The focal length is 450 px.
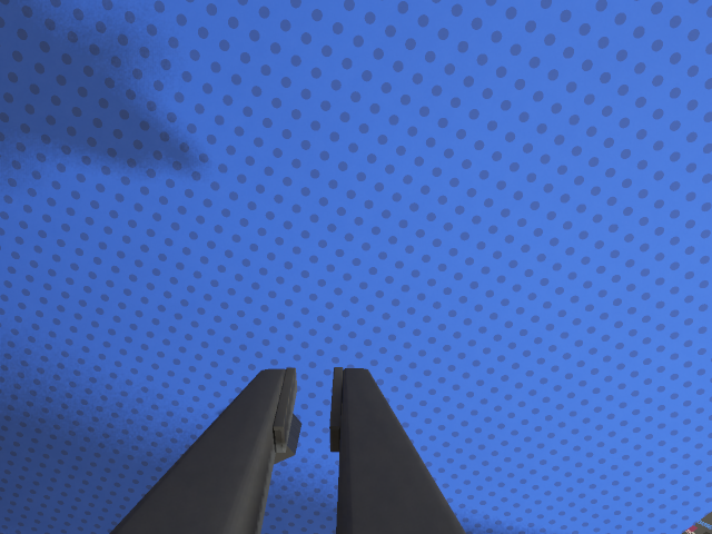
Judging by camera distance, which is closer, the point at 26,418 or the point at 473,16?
the point at 473,16

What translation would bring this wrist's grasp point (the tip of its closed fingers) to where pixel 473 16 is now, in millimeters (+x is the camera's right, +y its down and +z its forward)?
(53, -119, 54)

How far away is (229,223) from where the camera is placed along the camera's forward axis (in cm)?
20.0

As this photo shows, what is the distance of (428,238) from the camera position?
0.199 metres

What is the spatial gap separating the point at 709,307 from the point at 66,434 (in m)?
0.342

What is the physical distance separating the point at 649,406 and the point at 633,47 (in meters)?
0.174

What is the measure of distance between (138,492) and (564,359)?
0.850 feet

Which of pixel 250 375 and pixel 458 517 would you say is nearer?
pixel 250 375

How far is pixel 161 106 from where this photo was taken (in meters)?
0.181

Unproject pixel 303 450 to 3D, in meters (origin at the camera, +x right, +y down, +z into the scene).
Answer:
(-0.030, 0.104, 0.254)

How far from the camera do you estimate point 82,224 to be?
0.204 metres

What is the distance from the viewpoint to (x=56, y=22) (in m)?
0.171

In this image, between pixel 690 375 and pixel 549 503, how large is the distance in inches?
4.23

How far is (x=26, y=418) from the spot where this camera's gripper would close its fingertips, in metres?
0.235

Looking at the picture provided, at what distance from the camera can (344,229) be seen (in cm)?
19.9

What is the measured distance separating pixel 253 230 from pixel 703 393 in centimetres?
23.7

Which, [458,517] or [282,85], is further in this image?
[458,517]

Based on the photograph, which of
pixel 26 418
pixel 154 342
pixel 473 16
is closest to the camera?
pixel 473 16

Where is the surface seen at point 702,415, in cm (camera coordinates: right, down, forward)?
(17.9, 7.7, 23.2)

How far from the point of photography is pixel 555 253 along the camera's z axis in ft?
0.654

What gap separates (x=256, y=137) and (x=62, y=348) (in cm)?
15.5

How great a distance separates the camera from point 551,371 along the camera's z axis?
0.225 m

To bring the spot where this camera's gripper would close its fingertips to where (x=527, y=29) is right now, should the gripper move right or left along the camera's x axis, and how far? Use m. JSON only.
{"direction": "right", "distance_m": 0.073}

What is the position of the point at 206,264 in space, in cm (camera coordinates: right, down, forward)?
(-7.0, -0.1, 20.9)

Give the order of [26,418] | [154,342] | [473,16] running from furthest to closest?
[26,418]
[154,342]
[473,16]

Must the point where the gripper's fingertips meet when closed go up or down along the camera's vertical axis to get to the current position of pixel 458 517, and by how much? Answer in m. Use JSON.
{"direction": "down", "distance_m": 0.124}

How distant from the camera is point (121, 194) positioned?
19.7 cm
